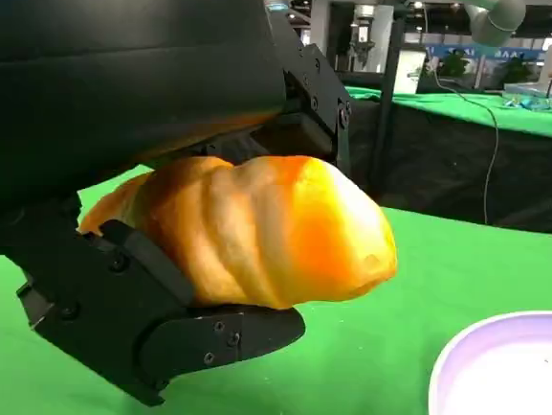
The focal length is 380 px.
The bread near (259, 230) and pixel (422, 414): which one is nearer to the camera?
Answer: Between the bread near (259, 230) and pixel (422, 414), the one more in the foreground is the bread near (259, 230).
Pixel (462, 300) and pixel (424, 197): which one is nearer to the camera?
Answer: Between pixel (462, 300) and pixel (424, 197), the one more in the foreground is pixel (462, 300).
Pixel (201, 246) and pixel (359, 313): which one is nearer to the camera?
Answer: Between pixel (201, 246) and pixel (359, 313), the one more in the foreground is pixel (201, 246).
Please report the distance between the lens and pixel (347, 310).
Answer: Pixel (347, 310) has a depth from the camera of 9.3 inches.
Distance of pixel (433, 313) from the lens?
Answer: Seen from the camera, pixel (433, 313) lies at a depth of 9.2 inches.
